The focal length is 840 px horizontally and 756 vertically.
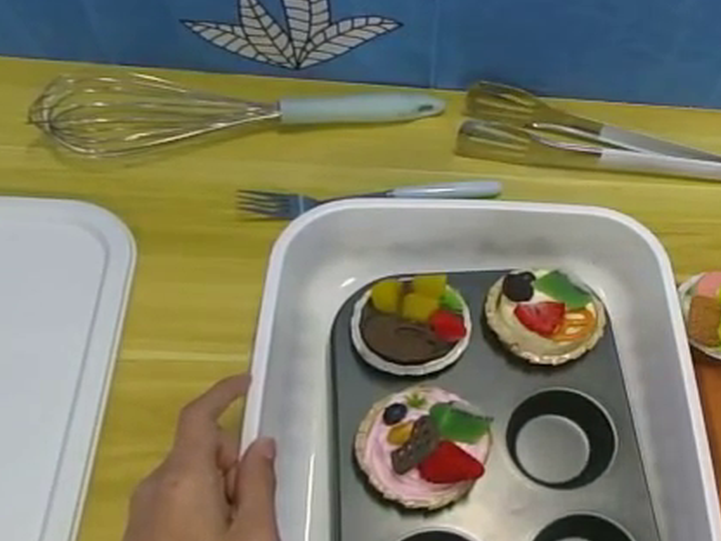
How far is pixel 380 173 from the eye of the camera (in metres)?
0.646

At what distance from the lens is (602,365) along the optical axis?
0.525 metres

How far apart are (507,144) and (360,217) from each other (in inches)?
5.81

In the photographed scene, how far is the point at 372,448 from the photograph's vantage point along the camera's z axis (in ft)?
1.582

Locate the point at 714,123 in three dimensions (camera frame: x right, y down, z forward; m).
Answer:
(0.295, -0.138, 0.664)

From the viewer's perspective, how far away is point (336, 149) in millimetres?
654

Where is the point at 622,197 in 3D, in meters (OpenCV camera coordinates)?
(0.199, -0.062, 0.624)

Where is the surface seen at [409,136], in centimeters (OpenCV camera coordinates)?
(3.8, -11.6, 65.8)

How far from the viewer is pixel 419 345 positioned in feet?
1.663

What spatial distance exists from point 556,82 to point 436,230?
197 mm

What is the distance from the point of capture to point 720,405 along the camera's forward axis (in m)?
0.546

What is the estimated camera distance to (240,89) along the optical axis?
26.55 inches

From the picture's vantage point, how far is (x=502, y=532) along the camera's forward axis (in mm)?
478

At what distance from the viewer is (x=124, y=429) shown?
0.541 m
